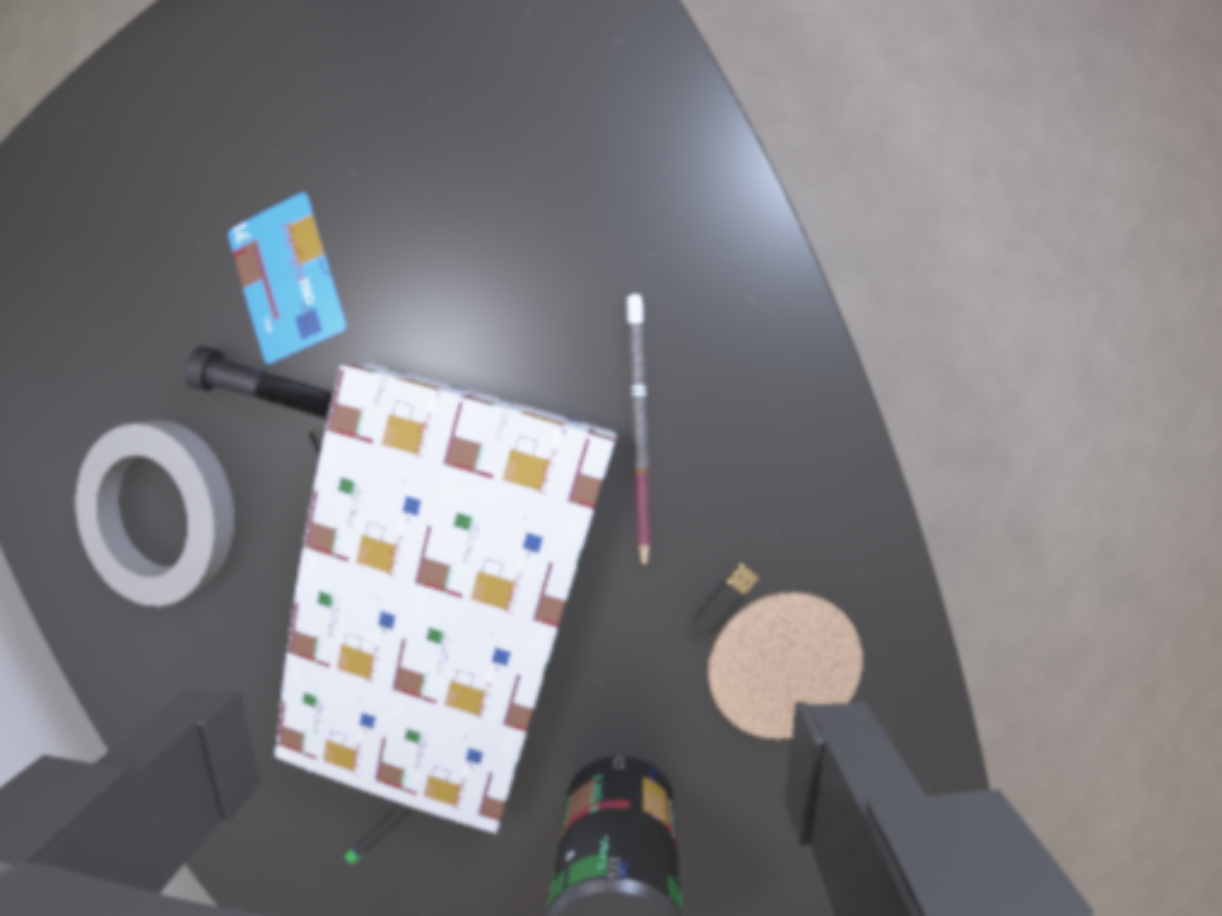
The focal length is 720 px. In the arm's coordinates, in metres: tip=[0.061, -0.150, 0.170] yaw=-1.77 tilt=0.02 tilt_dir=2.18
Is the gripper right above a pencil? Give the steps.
Pencil: at (639, 425)
Spot straight below the gripper: (586, 511)
Offset right in the picture ~ 0.026 m
Offset up in the picture ~ 0.038 m
Picture right, in the arm's axes = (cos(yaw), sin(yaw)) = (cos(-1.77), sin(-1.77)) = (-0.198, -0.980)
Picture up, in the arm's axes = (-sin(yaw), cos(yaw)) = (0.980, -0.198)
Move = offset right * picture right + offset up * picture up = 0.026 * (-0.198, -0.980) + 0.038 * (0.980, -0.198) = (0.032, -0.033) m
Goal = tip + move = (0.061, -0.150) + (0.032, -0.033) = (0.093, -0.183) m
Distance to move = sqrt(0.032**2 + (-0.033)**2) = 0.046 m
Lined up (within 0.02 m)? 0.046 >= 0.02, so no
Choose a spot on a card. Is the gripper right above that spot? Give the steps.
Card: at (285, 278)
Spot straight below the gripper: (586, 511)
Offset right in the picture ~ -0.169 m
Offset up in the picture ~ 0.130 m
Picture right, in the arm's axes = (cos(yaw), sin(yaw)) = (cos(-1.77), sin(-1.77)) = (-0.198, -0.980)
Picture up, in the arm's axes = (-sin(yaw), cos(yaw)) = (0.980, -0.198)
Move = offset right * picture right + offset up * picture up = -0.169 * (-0.198, -0.980) + 0.130 * (0.980, -0.198) = (0.161, 0.140) m
Goal = tip + move = (0.061, -0.150) + (0.161, 0.140) = (0.222, -0.010) m
Distance to move = sqrt(0.161**2 + 0.140**2) = 0.213 m
Lined up (within 0.02 m)? 0.213 >= 0.02, so no
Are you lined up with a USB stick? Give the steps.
USB stick: at (724, 599)
Spot straight below the gripper: (586, 511)
Offset right in the picture ~ 0.071 m
Offset up in the picture ~ -0.054 m
Picture right, in the arm's axes = (cos(yaw), sin(yaw)) = (cos(-1.77), sin(-1.77)) = (-0.198, -0.980)
Picture up, in the arm's axes = (-sin(yaw), cos(yaw)) = (0.980, -0.198)
Move = offset right * picture right + offset up * picture up = 0.071 * (-0.198, -0.980) + (-0.054) * (0.980, -0.198) = (-0.067, -0.059) m
Goal = tip + move = (0.061, -0.150) + (-0.067, -0.059) = (-0.006, -0.209) m
Distance to move = sqrt((-0.067)**2 + (-0.059)**2) = 0.089 m
Lined up (within 0.02 m)? 0.089 >= 0.02, so no
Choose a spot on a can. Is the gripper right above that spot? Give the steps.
Can: at (618, 859)
Spot straight below the gripper: (586, 511)
Offset right in the picture ~ 0.016 m
Offset up in the picture ~ -0.155 m
Picture right, in the arm's axes = (cos(yaw), sin(yaw)) = (cos(-1.77), sin(-1.77)) = (-0.198, -0.980)
Picture up, in the arm's axes = (-sin(yaw), cos(yaw)) = (0.980, -0.198)
Move = offset right * picture right + offset up * picture up = 0.016 * (-0.198, -0.980) + (-0.155) * (0.980, -0.198) = (-0.155, 0.015) m
Goal = tip + move = (0.061, -0.150) + (-0.155, 0.015) = (-0.094, -0.135) m
Distance to move = sqrt((-0.155)**2 + 0.015**2) = 0.156 m
Lined up (within 0.02 m)? 0.156 >= 0.02, so no
